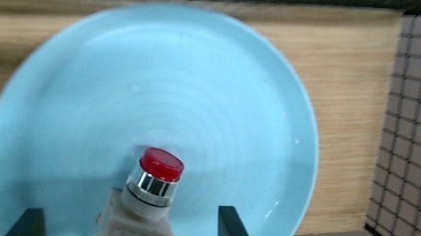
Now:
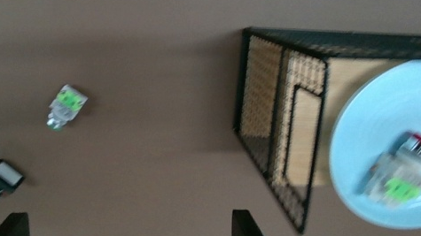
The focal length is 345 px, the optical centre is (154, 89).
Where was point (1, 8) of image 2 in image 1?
out of view
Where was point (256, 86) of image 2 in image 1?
hidden
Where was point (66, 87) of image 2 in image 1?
out of view
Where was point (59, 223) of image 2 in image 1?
out of view
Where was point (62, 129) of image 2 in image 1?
out of view
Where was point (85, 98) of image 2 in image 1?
out of view
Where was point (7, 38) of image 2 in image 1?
out of view
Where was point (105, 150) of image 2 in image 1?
out of view
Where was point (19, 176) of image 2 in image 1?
out of view
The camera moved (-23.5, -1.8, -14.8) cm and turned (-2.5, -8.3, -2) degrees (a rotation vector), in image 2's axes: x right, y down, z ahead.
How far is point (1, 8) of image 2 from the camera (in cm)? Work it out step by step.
Match in image 1: out of view, so can't triangulate
Depth: about 48.5 cm
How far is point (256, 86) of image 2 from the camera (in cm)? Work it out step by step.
Match in image 1: hidden, so can't triangulate
Depth: about 49.4 cm
